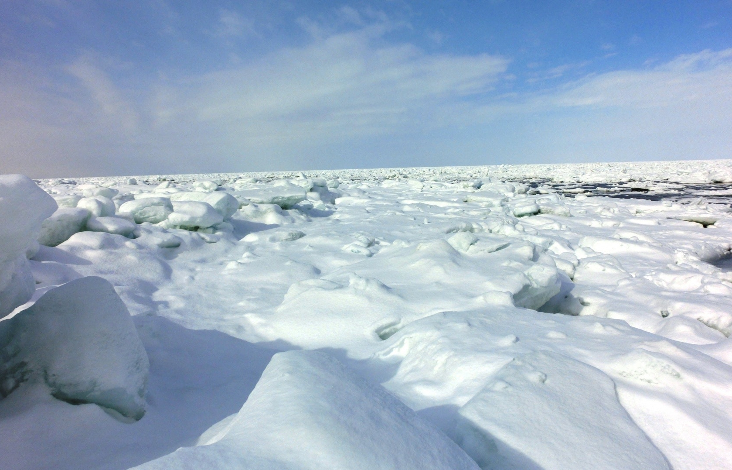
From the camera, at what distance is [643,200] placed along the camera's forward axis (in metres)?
9.69

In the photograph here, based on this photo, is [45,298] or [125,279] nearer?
[45,298]

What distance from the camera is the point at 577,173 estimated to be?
27.7 metres

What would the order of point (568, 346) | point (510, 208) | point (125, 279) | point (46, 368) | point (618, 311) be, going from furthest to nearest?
point (510, 208) > point (125, 279) > point (618, 311) > point (568, 346) > point (46, 368)

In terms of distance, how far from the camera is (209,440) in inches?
58.9

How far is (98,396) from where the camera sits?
182 centimetres

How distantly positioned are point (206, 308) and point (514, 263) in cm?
321

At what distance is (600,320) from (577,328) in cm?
26

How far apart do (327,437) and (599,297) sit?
3471mm

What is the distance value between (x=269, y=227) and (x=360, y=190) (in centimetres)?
693

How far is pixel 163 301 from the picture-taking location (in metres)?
3.72

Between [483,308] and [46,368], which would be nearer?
[46,368]

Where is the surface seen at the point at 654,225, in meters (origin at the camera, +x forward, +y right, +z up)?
(6.92, 5.40, 0.17)

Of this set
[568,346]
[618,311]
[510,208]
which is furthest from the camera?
[510,208]

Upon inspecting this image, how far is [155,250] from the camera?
15.8ft

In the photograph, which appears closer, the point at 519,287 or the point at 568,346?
the point at 568,346

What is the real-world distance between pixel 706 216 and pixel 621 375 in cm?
752

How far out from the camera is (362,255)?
505cm

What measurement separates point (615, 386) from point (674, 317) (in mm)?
1534

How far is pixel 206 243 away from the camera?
5.51m

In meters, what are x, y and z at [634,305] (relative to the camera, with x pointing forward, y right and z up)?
(3.31, 2.40, -0.63)

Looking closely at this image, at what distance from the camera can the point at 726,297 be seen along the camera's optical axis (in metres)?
3.18

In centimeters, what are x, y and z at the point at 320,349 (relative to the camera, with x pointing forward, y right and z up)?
(273, -34, -84)
